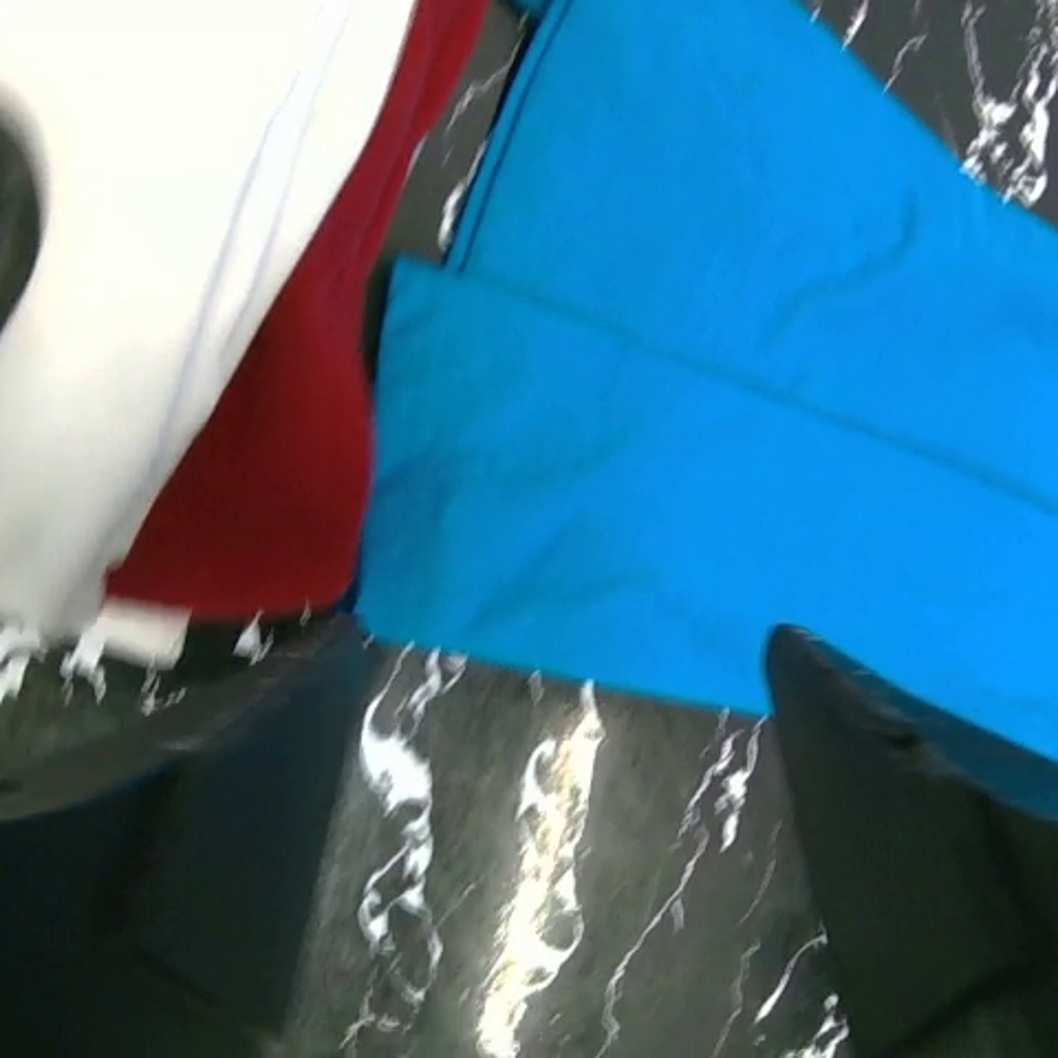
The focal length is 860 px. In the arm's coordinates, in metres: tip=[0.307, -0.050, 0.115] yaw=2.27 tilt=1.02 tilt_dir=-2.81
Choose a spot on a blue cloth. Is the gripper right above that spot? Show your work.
Blue cloth: at (737, 373)
Spot straight below the gripper: (384, 620)
Gap right in the picture ≈ 0.124 m
Gap up in the picture ≈ 0.084 m
Picture right, in the arm's axes = (cos(yaw), sin(yaw)) = (cos(2.27), sin(2.27)) = (-0.644, 0.765)
Picture up, in the arm's axes = (-sin(yaw), cos(yaw)) = (-0.765, -0.644)
Move = gap right * picture right + gap up * picture up = 0.124 * (-0.644, 0.765) + 0.084 * (-0.765, -0.644) = (-0.144, 0.041) m
Goal = tip + move = (0.307, -0.050) + (-0.144, 0.041) = (0.163, -0.009) m
Length of the move = sqrt((-0.144)^2 + 0.041^2) = 0.150 m
Lined up (within 0.02 m)? 0.150 >= 0.02, so no
